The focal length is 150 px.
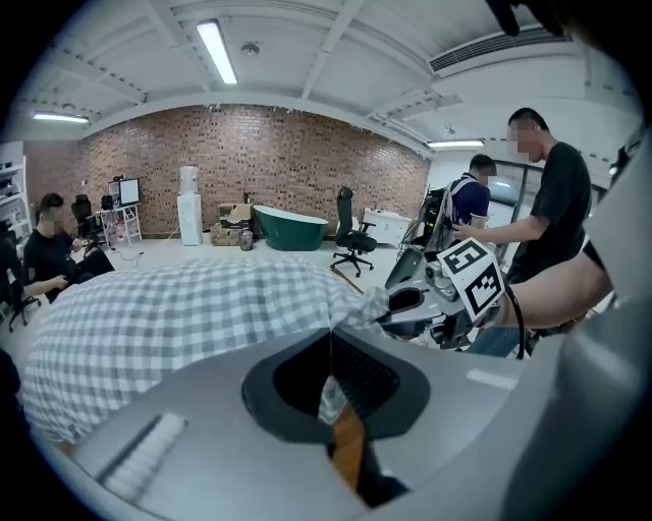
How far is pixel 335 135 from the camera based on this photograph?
2.594m

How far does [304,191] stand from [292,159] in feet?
2.066

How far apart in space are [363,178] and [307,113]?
5.626 feet

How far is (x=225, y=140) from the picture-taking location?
1.985 meters

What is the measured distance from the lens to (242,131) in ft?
6.678

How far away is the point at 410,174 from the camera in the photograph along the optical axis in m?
3.461

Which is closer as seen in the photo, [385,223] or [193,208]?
[193,208]

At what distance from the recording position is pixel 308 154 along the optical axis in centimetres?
255.1

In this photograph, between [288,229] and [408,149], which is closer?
[288,229]

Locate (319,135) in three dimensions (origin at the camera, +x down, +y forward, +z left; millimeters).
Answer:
(-2215, 2502, 168)

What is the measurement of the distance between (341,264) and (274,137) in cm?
251.9

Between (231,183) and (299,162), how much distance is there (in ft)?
4.080

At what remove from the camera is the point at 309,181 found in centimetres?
273.1

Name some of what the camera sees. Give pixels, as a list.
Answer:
- pillowcase (205, 315)

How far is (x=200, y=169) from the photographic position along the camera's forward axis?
6.515 feet

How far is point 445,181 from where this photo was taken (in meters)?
3.294

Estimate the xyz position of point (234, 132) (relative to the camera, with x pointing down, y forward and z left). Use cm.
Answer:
(-205.4, 199.1, 158.8)

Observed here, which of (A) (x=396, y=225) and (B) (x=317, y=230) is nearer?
(B) (x=317, y=230)
